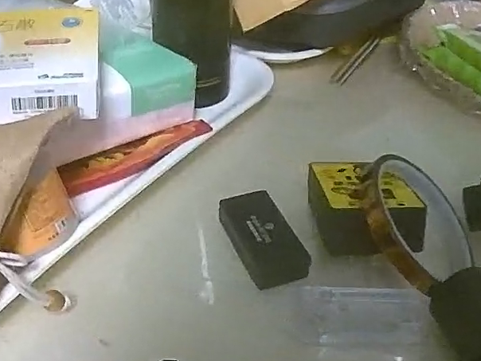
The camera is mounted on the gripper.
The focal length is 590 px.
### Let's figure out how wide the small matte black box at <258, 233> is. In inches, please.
1.4

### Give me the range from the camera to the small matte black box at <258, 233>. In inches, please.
13.4

